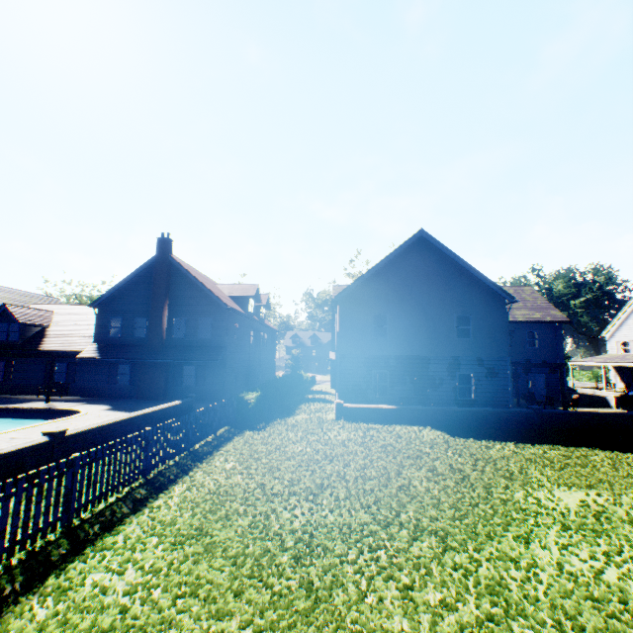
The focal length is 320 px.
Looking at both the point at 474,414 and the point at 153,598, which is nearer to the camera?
the point at 153,598

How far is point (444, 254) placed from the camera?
785 inches

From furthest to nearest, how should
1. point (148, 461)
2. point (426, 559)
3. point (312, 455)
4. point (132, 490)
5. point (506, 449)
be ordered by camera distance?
1. point (506, 449)
2. point (312, 455)
3. point (148, 461)
4. point (132, 490)
5. point (426, 559)

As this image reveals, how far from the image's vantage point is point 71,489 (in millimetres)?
6102

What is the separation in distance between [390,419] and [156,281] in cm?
1929

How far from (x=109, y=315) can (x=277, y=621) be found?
85.2 ft

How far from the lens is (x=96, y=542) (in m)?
5.43

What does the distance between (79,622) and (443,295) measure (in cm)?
1974

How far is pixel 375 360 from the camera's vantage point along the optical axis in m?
19.3

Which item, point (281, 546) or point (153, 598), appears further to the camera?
point (281, 546)

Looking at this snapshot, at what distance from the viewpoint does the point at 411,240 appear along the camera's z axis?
64.5 ft

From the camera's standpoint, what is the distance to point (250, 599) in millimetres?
4262

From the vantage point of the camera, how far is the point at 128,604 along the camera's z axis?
163 inches

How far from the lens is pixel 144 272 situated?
2469 centimetres

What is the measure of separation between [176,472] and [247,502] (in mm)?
2980

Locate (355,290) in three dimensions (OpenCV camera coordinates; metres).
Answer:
(2.46, -1.65, 19.97)

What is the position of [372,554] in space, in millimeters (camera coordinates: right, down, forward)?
(925, 3937, 5238)

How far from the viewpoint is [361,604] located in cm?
419

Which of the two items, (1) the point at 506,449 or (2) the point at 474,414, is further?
(2) the point at 474,414

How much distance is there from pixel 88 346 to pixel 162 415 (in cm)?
1351

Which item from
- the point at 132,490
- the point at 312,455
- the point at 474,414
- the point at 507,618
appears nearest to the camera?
the point at 507,618

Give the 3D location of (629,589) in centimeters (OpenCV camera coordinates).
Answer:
(450, 393, 455)

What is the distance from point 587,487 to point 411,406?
27.6ft
